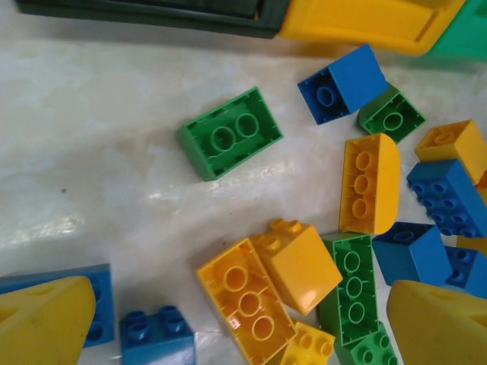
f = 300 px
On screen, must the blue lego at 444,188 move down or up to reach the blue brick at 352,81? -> up
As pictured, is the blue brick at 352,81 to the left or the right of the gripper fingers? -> right
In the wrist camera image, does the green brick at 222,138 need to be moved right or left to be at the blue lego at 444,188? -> right
